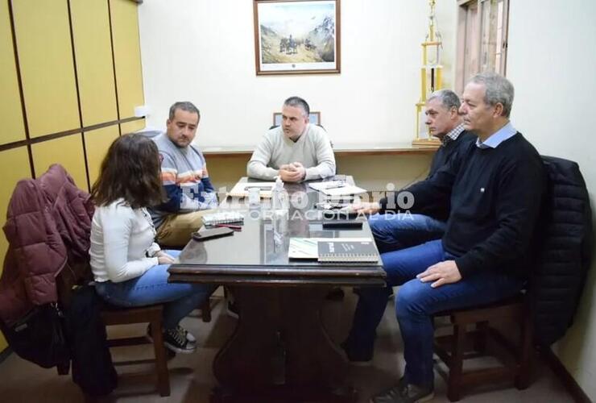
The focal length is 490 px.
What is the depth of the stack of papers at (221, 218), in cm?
212.9
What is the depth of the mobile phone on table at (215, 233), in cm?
196.1
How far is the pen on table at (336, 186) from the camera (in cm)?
279.9
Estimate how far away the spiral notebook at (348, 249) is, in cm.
169.2
